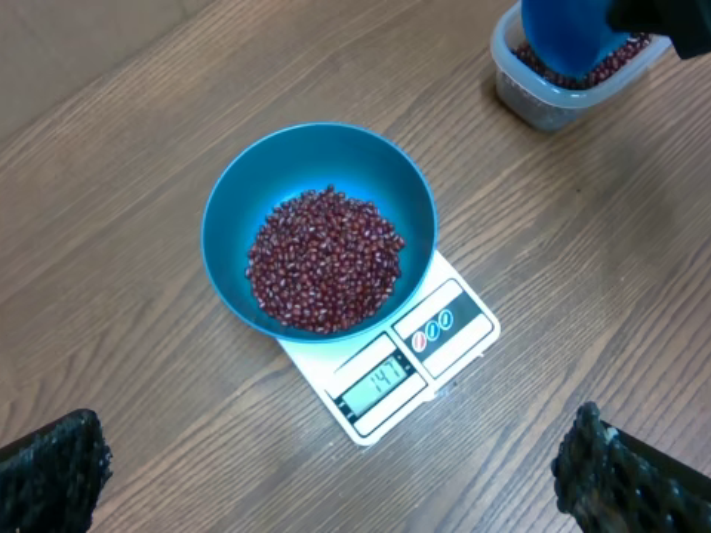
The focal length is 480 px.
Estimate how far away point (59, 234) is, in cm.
46.6
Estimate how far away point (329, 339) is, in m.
0.312
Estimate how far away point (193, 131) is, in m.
0.494
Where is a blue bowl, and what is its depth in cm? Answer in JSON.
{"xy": [317, 154], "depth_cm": 39.0}
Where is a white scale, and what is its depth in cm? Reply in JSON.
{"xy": [376, 372], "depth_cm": 38.7}
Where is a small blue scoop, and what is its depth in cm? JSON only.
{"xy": [571, 36], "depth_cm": 37.4}
